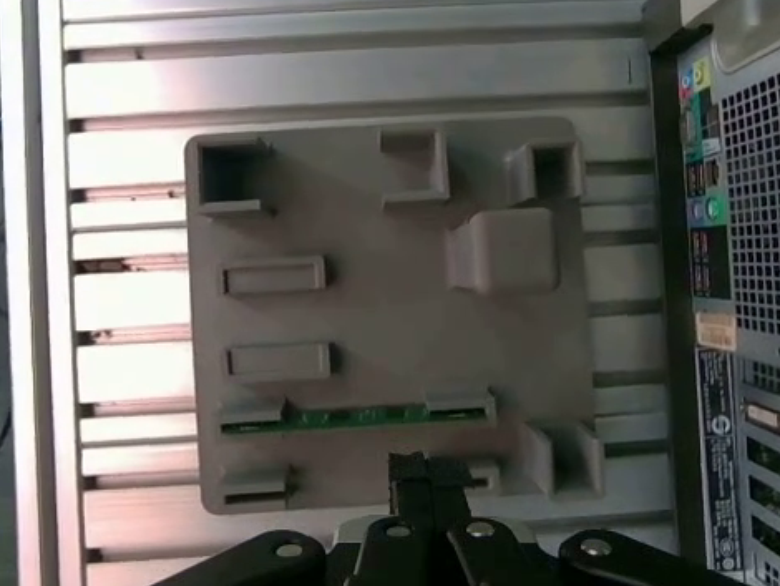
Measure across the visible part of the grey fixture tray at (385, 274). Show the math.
True span ≈ 21.6 cm
Opposite edges: (192, 324), (587, 303)
Apparent span = √((587 - 192)² + (324 - 303)²) = 396 px
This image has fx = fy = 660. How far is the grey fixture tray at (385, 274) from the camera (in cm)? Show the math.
Distance from the camera = focal length · true span / apparent span = 660 · 21.6 / 396 = 36.0 cm
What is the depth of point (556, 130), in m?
0.366
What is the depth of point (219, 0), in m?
0.372
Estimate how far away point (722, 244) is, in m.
0.320
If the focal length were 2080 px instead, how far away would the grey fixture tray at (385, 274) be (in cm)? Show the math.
Distance from the camera = focal length · true span / apparent span = 2080 · 21.6 / 396 = 113.5 cm
